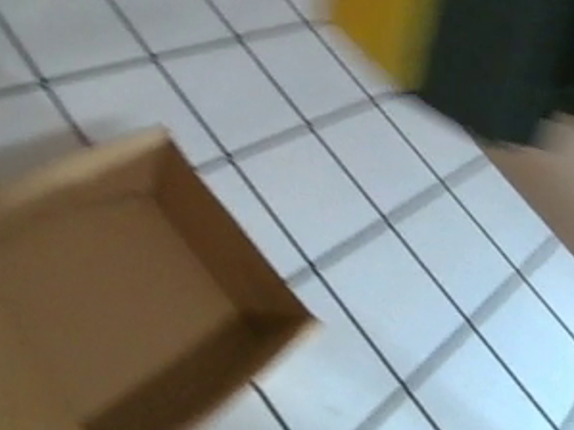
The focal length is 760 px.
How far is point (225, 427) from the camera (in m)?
0.419
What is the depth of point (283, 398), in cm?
45.0
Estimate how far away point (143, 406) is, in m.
0.399
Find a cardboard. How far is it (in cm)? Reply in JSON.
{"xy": [139, 292], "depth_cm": 44.4}
